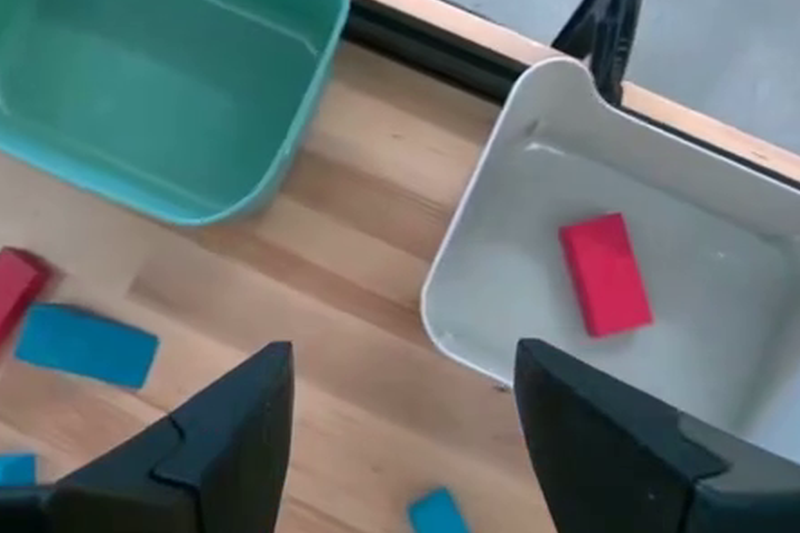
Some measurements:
As a diptych made by cutting this image in two, which panel omits the part of the white bin at (772,262), right or left?

Left

To tow the white bin at (772,262) toward the nearer side edge of the picture, do you pull it right?

Yes

